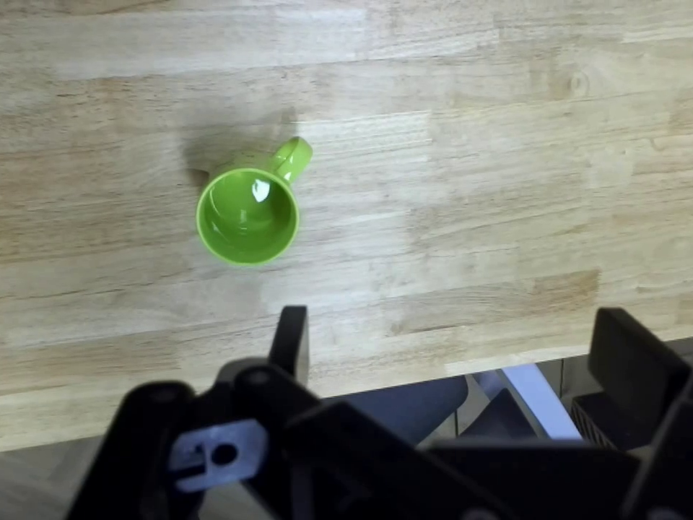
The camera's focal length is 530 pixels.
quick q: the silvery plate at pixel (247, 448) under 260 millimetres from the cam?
Yes.
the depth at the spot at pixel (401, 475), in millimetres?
79 millimetres.
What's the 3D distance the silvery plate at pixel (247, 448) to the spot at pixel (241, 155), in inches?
15.6 inches.
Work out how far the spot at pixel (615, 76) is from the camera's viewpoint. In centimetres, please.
55.8 centimetres.
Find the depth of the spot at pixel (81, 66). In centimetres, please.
46.9 centimetres.
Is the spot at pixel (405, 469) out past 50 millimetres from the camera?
Yes.
